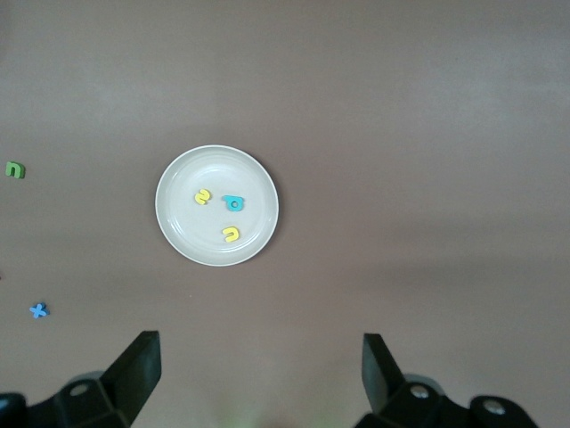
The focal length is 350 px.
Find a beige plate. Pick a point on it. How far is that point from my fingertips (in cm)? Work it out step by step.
Where the fingertips would meet: pixel (264, 341), depth: about 16.4 cm
Beige plate: pixel (178, 222), depth: about 57.5 cm
Forward = object depth - fingertip depth = 57.5 - 16.4 = 41.1 cm
Right of the fingertips: about -17.1 cm
Down from the fingertips: about -4.8 cm
Total distance = sqrt(forward^2 + right^2 + down^2) = sqrt(41.1^2 + (-17.1)^2 + (-4.8)^2) = 44.8 cm
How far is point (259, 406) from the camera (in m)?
0.656
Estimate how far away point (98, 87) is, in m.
0.545
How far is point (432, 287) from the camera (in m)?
0.601
